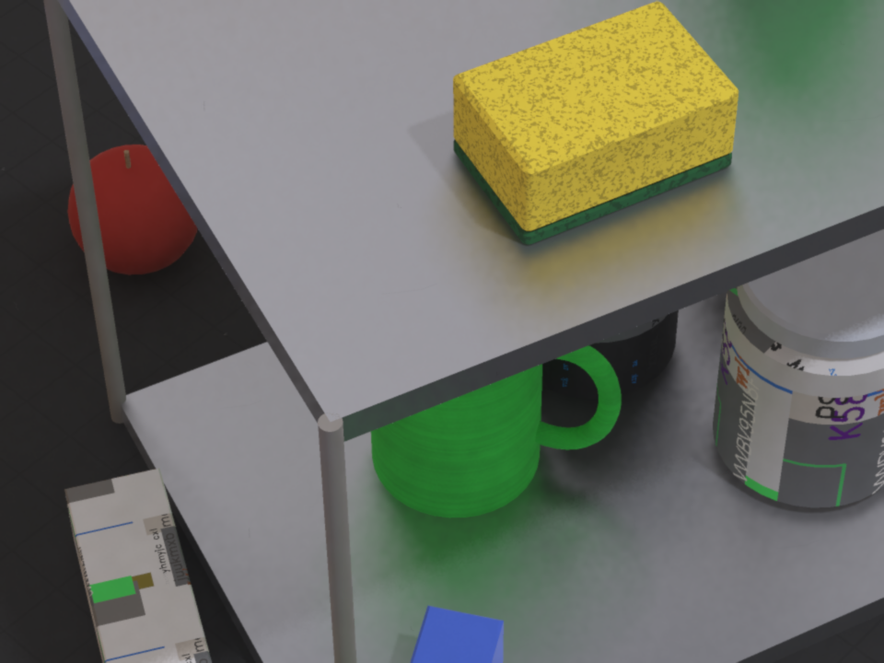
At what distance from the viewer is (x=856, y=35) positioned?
1.010 meters

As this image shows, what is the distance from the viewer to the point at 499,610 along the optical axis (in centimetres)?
115.7

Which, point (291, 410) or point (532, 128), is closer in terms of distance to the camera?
point (532, 128)

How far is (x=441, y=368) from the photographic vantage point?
2.954ft

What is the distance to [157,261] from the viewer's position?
1.284 m

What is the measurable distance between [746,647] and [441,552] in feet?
0.467

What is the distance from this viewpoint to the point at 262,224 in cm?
94.6

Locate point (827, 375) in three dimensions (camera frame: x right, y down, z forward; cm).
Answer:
(16.4, 1.9, 111.7)

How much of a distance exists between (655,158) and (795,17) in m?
0.116

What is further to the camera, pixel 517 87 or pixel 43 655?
pixel 43 655

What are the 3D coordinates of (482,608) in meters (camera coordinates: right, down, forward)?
(0.018, 0.122, 1.158)

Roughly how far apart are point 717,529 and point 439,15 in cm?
29.7

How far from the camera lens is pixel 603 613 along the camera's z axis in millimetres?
1156

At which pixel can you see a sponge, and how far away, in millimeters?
(593, 121), 925 millimeters

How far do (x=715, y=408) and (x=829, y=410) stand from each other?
0.083 metres

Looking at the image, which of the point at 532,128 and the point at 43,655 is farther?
the point at 43,655

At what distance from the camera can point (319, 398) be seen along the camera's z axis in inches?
35.13

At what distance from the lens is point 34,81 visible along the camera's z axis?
4.602ft
